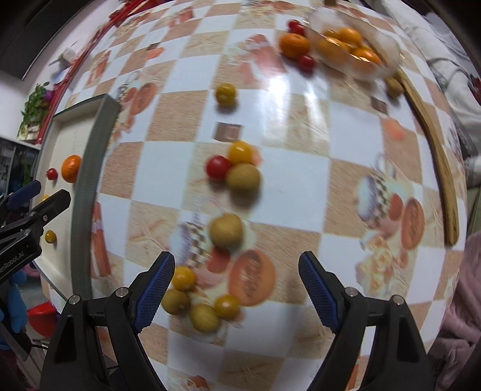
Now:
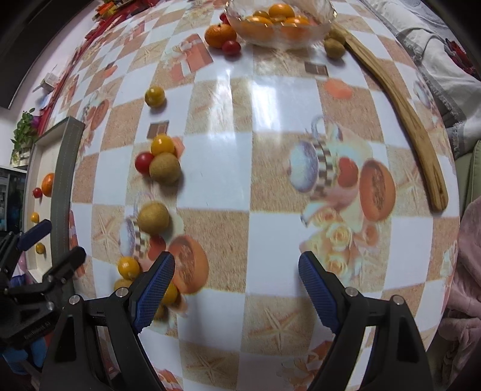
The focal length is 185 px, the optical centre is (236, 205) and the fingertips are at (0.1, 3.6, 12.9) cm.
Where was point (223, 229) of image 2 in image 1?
[295, 248]
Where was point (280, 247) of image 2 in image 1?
[341, 266]
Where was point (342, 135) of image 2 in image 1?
[395, 174]
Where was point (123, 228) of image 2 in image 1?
[175, 233]
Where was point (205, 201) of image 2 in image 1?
[282, 219]
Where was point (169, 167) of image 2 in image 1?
[255, 181]
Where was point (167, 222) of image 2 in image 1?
[239, 235]
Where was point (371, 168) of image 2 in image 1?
[411, 206]
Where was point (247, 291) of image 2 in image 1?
[306, 304]
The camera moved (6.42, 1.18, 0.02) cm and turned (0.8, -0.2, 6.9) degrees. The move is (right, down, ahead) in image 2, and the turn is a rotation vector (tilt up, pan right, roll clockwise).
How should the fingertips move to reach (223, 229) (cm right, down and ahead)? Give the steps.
Match in image 1: (295, 248)
Lens distortion: small
Corrected for the turn = (295, 248) rotated by (-0.8, 0.2, -6.9) degrees = (301, 243)
Shift in x = 301 − 223 = 78 px
Pixels from centre = 301 − 236 = 65 px
Depth = (focal length × move right − pixels from centre × move ahead) / shift = (185 × 6.42 − 65 × 0.02) / 78 = (1187.7 − 1.3) / 78 = 1186.4 / 78 = 15.2 cm
Right of the camera = (x − centre x) × depth / focal length = (223 − 236) × 15.2 / 185 = -1.1 cm
Down from the camera = (y − centre y) × depth / focal length = (229 − 205) × 15.2 / 185 = 2.0 cm
From the fingertips = (right, down, depth) − fingertips = (-1.1, 2.0, 15.2) − (0.1, 3.6, 12.9) = (-1.2, -1.6, 2.3) cm
Between the fingers? no
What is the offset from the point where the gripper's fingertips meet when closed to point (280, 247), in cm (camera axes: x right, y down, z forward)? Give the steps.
Match in image 1: (341, 266)
Lens distortion: too large to triangulate
Depth ≈ 13.5 cm
Right of the camera ≈ 3.4 cm
Down from the camera ≈ 3.2 cm
From the fingertips = (right, down, depth) − fingertips = (3.4, 3.2, 13.5) − (0.1, 3.6, 12.9) = (3.3, -0.4, 0.6) cm
Between the fingers? maybe
